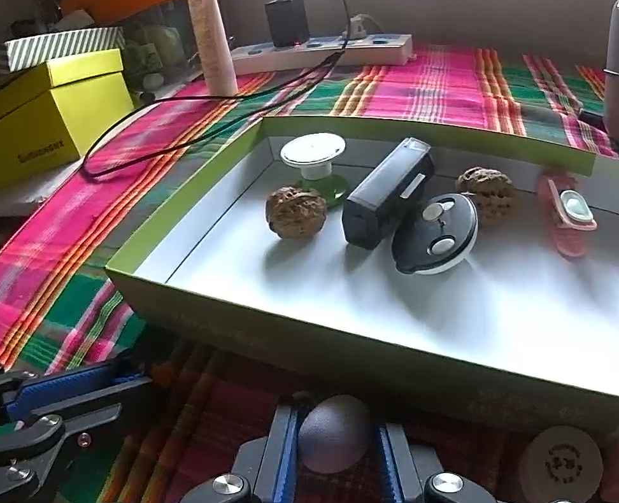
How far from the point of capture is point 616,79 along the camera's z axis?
205 mm

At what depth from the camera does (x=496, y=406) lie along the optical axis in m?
0.101

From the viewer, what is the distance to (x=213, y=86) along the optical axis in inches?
15.88

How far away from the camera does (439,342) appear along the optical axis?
0.140 metres

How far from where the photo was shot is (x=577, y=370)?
118 mm

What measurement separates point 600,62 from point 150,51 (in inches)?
27.16

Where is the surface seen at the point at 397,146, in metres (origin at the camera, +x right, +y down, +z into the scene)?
(0.045, -0.056, 0.197)

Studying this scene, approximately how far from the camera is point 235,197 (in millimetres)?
234

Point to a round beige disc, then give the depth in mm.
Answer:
[562, 465], 82 mm

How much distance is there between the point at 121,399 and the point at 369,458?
88 mm

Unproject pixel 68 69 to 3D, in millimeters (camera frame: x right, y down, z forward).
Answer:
(-278, -222, 357)

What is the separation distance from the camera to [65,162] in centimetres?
39.9

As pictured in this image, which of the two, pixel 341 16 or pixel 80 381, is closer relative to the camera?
pixel 80 381

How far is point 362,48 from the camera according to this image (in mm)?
412

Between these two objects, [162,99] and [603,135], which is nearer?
[603,135]

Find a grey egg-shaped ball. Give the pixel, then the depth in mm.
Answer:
(335, 433), 100 mm

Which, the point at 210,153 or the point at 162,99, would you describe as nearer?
the point at 210,153

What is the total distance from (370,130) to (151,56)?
489 millimetres
